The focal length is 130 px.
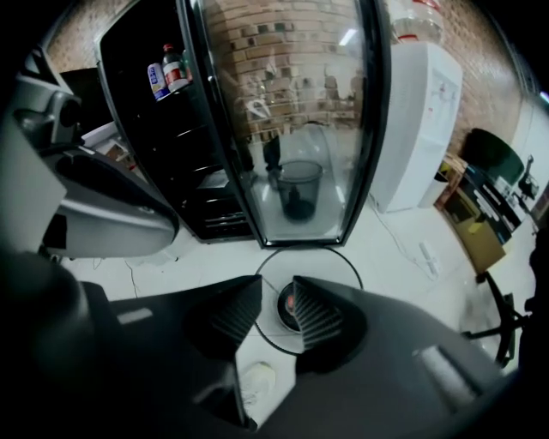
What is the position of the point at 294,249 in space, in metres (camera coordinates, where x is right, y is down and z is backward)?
(0.082, 0.145, -0.562)

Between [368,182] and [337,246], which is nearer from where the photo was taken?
[368,182]

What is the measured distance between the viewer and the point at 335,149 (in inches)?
10.93

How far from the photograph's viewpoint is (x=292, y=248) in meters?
0.565

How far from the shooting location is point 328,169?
318 mm

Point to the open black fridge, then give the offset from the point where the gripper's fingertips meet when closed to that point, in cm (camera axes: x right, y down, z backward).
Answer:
[164,164], offset (-43.7, -26.1, -29.1)

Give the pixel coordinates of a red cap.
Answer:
[291, 303]

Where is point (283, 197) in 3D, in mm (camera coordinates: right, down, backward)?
(23, -59, -396)

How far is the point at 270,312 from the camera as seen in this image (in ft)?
1.332

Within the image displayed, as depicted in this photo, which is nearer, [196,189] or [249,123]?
[249,123]

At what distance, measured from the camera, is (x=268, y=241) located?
552mm

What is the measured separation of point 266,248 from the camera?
56.1 centimetres

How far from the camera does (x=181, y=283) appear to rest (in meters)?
0.524

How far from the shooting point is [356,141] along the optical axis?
24.8 centimetres

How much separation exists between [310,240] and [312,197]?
214 mm

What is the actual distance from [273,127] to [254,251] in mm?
507

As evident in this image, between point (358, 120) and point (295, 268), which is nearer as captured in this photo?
point (358, 120)

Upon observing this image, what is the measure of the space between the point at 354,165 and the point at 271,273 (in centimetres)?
48.0

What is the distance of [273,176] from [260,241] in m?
0.280
